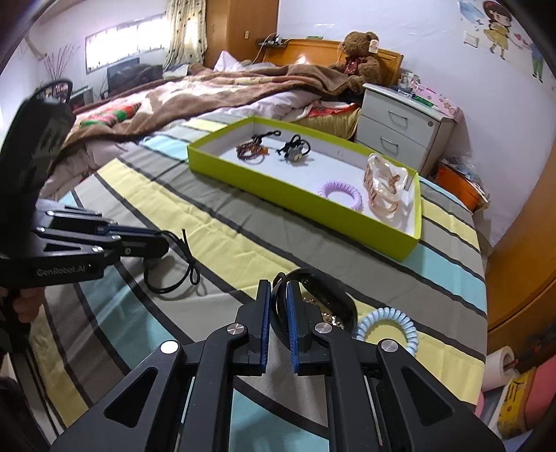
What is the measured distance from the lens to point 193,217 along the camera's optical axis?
0.660 ft

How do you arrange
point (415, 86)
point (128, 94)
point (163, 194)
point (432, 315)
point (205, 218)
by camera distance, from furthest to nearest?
point (128, 94) > point (415, 86) > point (163, 194) > point (205, 218) > point (432, 315)

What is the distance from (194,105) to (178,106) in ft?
0.214

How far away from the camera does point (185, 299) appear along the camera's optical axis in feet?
0.474

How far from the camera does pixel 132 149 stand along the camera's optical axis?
30.9 centimetres

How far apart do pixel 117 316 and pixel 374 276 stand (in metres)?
0.216

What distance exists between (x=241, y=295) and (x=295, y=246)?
0.211 feet

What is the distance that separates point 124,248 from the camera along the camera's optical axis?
0.402ft

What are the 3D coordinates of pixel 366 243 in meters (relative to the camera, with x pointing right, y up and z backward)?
(0.084, -0.009, -0.188)

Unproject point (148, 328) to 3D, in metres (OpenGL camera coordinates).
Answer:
(-0.093, -0.069, -0.124)

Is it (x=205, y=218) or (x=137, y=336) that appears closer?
(x=137, y=336)

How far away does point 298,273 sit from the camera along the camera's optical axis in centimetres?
14.6

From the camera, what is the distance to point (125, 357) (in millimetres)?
105

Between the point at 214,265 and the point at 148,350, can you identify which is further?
the point at 214,265

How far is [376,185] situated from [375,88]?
873 millimetres

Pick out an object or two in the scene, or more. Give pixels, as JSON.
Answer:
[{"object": "black bangle", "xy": [342, 303]}, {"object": "blue coil tie", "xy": [385, 324]}]

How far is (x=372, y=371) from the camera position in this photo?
2.38 inches

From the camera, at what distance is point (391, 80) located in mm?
886
